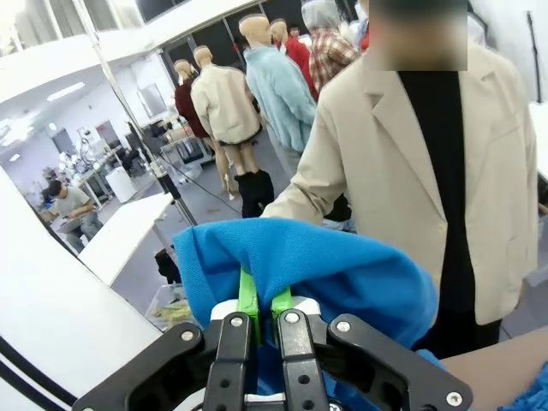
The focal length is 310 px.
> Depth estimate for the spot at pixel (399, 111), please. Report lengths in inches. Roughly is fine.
Approx. 19 in
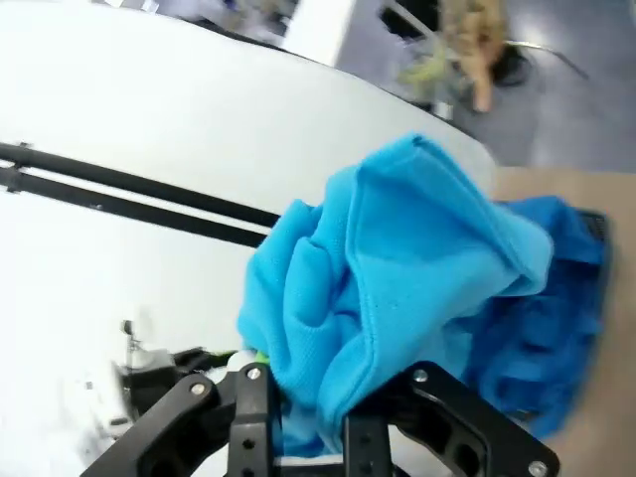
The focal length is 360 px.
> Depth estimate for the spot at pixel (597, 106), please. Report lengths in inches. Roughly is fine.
Approx. 45 in
